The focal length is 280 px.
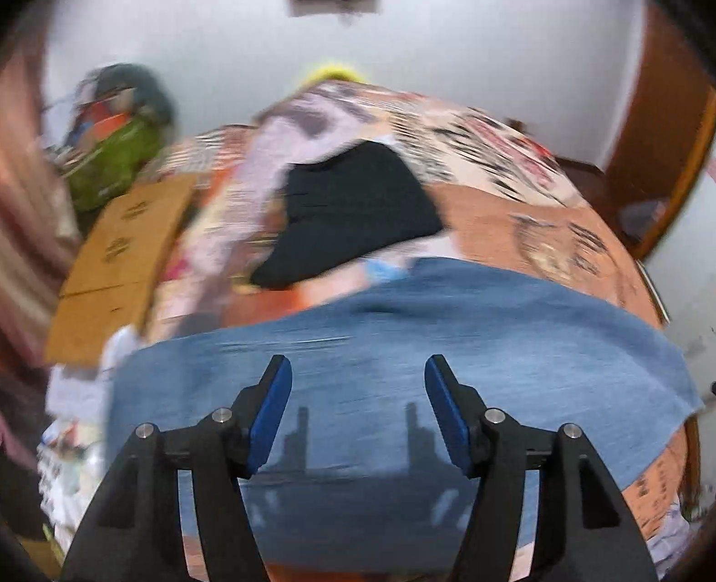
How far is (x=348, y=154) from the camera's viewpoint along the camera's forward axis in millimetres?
433

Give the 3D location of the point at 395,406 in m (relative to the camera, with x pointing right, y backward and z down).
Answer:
(0.026, -0.179, 0.079)

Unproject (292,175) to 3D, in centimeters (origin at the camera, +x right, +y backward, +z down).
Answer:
(-10.8, -42.9, -19.2)

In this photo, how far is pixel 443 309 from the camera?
0.218 m

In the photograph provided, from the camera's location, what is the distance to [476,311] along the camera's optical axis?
0.705 ft

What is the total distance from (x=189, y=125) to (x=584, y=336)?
179.3 cm

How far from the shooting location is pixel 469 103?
1.253m

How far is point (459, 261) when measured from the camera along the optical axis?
0.774 ft

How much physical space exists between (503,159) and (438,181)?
0.749 feet

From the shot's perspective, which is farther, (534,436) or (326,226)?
(326,226)

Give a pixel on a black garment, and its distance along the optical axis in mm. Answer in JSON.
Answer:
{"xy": [353, 215], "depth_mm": 352}

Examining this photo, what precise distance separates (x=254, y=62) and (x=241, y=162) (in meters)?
0.961

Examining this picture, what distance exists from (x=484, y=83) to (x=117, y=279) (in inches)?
71.19

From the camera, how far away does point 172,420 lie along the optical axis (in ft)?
0.592

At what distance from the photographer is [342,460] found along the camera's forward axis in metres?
0.156

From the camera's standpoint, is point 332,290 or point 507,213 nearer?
point 332,290

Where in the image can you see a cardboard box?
[116,265]

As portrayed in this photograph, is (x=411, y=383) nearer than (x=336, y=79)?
Yes

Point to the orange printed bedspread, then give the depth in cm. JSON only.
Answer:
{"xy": [530, 233], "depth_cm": 32.6}

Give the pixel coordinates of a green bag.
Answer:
[116, 166]

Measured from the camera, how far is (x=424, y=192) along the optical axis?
0.330 metres
